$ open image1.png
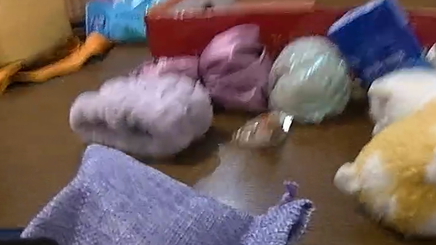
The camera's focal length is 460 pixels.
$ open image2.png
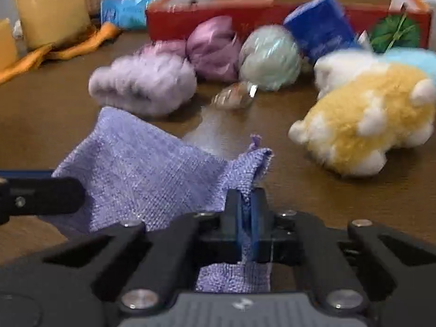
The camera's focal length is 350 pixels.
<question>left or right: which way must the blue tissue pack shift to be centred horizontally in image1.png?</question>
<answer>left</answer>
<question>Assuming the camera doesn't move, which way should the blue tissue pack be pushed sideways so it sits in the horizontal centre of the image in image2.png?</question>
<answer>left</answer>
